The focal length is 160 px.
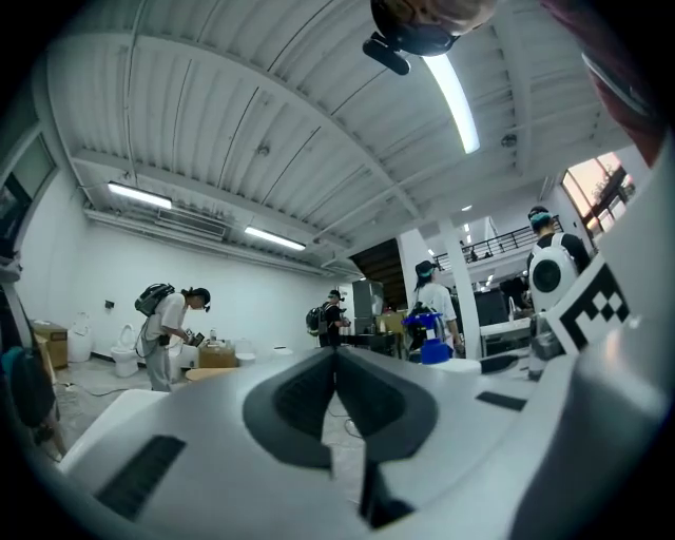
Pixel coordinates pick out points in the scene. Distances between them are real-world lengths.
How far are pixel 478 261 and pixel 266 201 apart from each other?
7.46 meters

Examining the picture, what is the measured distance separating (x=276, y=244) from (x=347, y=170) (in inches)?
93.41

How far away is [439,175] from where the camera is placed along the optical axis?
1.80 metres

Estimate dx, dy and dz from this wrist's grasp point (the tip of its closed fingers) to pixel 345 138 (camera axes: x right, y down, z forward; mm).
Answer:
(102, -1305, 1140)

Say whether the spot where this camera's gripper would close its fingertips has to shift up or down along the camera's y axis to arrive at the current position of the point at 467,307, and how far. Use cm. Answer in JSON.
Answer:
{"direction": "down", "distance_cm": 45.7}

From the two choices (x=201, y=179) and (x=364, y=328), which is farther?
(x=364, y=328)

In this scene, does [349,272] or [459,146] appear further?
[349,272]

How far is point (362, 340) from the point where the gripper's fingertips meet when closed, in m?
2.50

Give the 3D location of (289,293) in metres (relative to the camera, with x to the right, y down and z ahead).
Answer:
(-1.152, 0.620, 3.997)

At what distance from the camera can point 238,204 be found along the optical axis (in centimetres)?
205.0

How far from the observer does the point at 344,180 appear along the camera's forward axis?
2.00m

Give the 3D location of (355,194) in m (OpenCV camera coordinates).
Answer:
(0.334, -1.143, 2.248)

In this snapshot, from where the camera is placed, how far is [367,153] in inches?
56.54

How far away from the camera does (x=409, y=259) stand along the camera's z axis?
2903 mm

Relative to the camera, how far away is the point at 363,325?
305.1 centimetres

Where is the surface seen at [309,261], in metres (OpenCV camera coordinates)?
(-0.690, -0.252, 4.435)

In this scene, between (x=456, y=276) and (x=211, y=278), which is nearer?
(x=456, y=276)

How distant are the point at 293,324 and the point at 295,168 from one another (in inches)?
134.99

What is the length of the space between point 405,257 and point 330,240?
1.51m

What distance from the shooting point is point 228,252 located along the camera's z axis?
291.0cm

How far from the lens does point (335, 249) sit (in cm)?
385.3

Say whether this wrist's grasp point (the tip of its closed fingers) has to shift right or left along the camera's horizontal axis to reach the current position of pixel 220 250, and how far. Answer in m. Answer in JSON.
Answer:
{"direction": "left", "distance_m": 2.282}

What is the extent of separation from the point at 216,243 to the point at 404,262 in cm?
364.6

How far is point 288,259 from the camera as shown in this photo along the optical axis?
154.16 inches

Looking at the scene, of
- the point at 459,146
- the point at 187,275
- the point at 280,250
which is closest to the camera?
the point at 459,146

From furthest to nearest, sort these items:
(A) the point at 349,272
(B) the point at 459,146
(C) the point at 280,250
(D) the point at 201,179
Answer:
(A) the point at 349,272 > (C) the point at 280,250 > (D) the point at 201,179 > (B) the point at 459,146

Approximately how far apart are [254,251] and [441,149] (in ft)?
12.56
